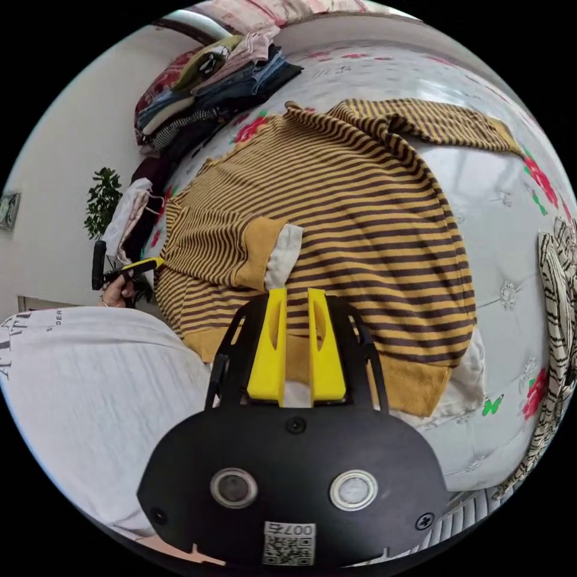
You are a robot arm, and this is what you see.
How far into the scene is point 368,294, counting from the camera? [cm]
Roughly 22 cm.
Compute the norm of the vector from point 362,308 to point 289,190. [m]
It's about 0.27 m.
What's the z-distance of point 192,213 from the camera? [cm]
Looks like 51 cm.
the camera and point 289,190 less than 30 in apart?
Yes.
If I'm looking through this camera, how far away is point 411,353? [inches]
Its depth is about 7 in.
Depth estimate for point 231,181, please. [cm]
Roughly 42 cm.
